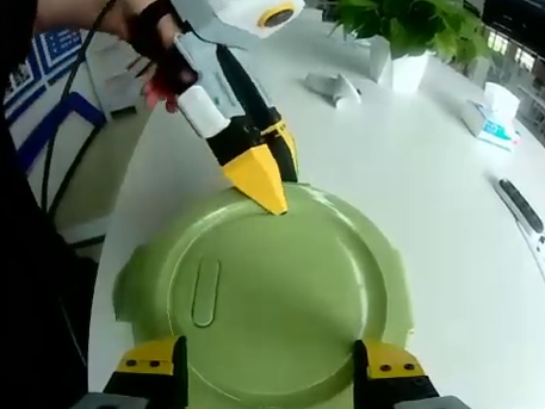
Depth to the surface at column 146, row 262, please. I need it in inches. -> That's 5.7 in.
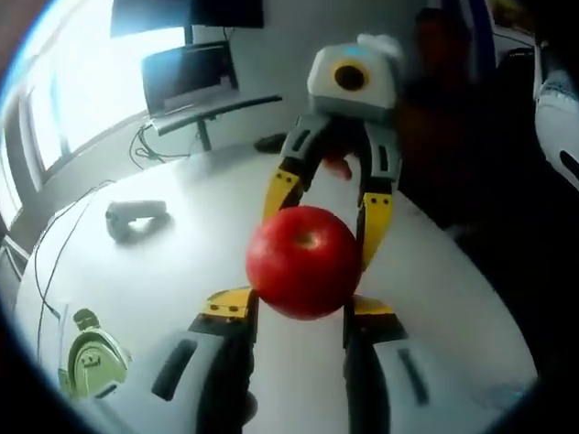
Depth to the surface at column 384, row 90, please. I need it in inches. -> That's 4.5 in.
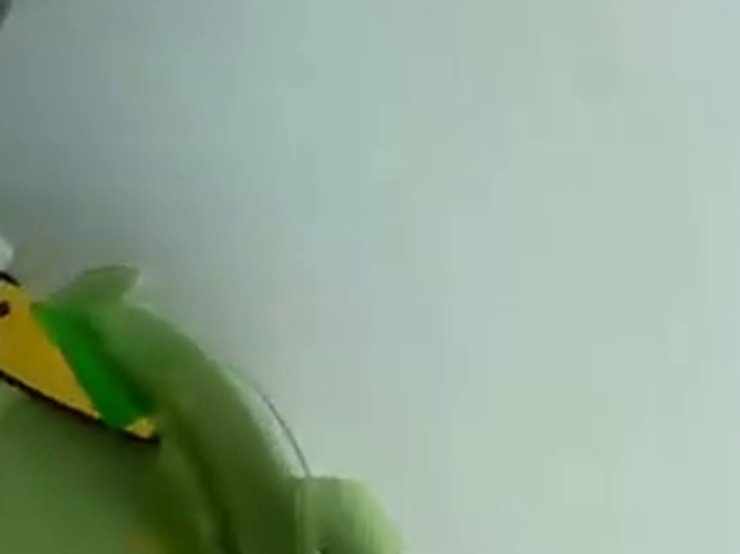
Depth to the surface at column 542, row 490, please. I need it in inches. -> That's 6.6 in.
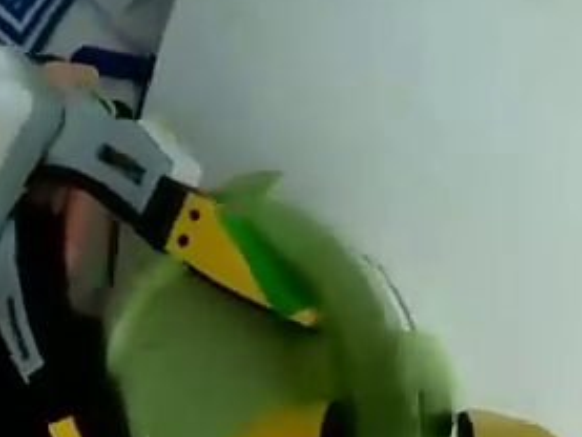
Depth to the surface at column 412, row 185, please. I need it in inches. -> That's 8.9 in.
